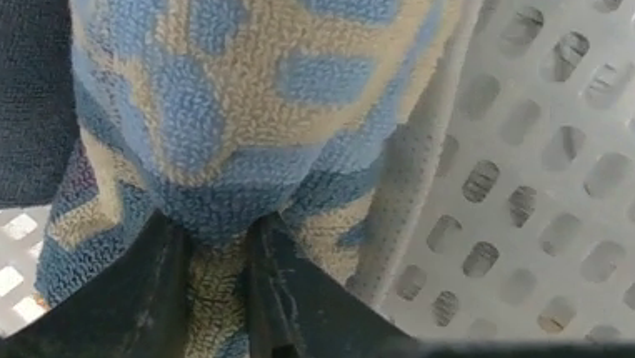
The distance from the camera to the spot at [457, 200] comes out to 17 centimetres.
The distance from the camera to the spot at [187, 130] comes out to 11 centimetres.
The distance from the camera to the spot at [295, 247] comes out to 12 centimetres.
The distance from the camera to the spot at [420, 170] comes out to 15 centimetres.
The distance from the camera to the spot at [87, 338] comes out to 8 centimetres.
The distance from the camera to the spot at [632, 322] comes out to 16 centimetres.
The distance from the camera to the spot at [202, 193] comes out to 11 centimetres.
